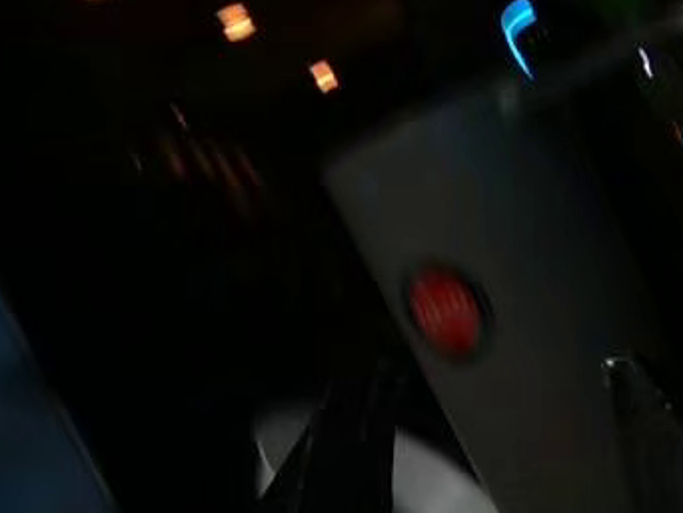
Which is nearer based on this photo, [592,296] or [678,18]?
[678,18]

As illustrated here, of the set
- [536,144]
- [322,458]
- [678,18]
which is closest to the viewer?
[322,458]

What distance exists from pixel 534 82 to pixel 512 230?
62 mm

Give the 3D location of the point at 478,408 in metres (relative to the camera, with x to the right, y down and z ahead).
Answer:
(0.063, 0.069, 0.367)

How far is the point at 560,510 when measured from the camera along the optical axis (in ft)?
1.189

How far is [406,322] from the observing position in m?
0.379

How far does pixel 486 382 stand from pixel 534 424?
0.029 m

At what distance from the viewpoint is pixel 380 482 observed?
0.088 m

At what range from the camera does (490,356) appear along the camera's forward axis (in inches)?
13.97

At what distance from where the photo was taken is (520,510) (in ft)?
1.229

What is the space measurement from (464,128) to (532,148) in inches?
1.20

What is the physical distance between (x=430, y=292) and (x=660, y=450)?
0.274 m

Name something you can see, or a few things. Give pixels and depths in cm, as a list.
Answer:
- red badge (446, 312): 35.7 cm

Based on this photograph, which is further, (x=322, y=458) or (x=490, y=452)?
(x=490, y=452)

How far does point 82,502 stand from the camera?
18.83 inches

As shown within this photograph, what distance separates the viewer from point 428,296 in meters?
0.361

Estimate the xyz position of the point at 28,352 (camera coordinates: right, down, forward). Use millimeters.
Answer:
(-180, 56, 500)

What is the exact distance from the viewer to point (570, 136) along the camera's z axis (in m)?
0.348
